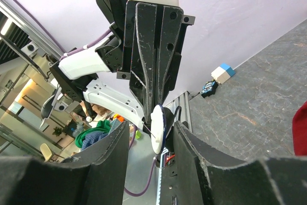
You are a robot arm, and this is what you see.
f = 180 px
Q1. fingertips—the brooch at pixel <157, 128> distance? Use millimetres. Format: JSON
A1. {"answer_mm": 9}

